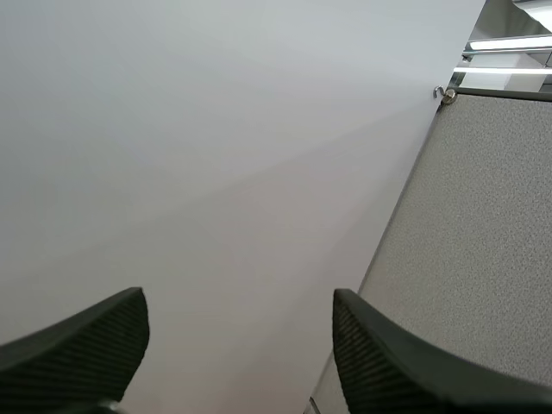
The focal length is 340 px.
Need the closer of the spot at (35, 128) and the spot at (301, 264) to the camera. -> spot at (35, 128)
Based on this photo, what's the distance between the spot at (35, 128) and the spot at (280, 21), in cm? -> 26.4
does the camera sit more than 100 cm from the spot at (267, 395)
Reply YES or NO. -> NO.
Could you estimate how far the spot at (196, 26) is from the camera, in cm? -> 32.4
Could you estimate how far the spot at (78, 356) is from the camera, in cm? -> 7.8
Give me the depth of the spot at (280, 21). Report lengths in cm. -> 34.6
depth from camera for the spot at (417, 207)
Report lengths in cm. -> 47.0
